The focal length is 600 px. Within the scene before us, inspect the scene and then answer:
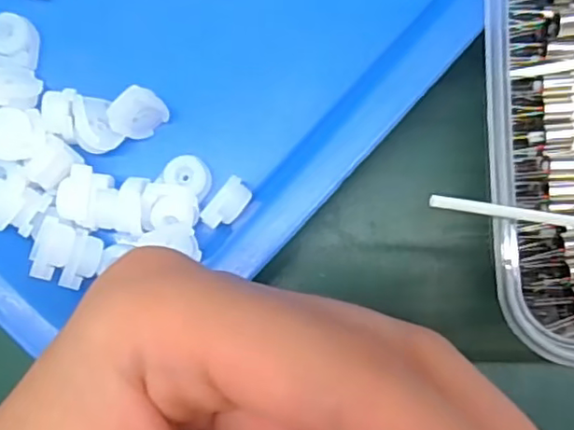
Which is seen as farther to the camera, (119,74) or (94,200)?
(119,74)

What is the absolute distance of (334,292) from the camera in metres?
0.203

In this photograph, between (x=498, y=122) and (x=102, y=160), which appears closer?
(x=498, y=122)

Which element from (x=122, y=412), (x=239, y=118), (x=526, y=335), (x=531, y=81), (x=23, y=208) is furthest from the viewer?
(x=239, y=118)

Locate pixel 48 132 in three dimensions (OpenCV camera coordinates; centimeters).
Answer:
(-7.8, -2.7, 19.6)

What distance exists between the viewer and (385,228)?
0.202m

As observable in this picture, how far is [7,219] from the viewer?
0.624 ft

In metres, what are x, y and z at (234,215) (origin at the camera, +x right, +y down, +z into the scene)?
(-0.017, 0.000, 0.193)

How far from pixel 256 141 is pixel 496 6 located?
87 mm

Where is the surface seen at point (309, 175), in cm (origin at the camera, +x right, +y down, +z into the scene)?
(0.6, -1.1, 18.0)

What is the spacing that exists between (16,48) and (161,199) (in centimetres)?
7.6

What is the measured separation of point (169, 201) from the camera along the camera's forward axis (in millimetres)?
194

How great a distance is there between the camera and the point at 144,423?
0.093m

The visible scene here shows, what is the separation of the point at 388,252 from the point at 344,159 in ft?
0.135

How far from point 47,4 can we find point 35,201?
0.238 ft

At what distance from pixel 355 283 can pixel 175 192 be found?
67 millimetres

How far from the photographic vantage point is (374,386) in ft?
0.251

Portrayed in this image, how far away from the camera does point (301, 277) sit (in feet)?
0.661

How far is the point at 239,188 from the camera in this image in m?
0.194

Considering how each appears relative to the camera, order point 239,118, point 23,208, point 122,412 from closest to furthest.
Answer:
point 122,412 → point 23,208 → point 239,118

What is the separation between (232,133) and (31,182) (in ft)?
0.225

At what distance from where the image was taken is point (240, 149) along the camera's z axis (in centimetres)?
20.8
